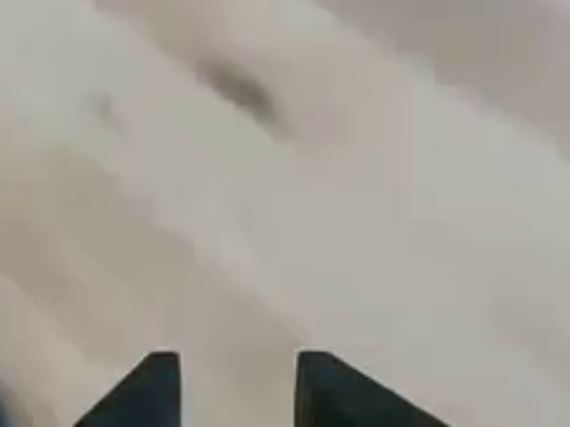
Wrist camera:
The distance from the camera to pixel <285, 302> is 22.5 centimetres.
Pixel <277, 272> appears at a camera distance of 22.9 centimetres.
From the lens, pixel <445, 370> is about 21.5 centimetres away.
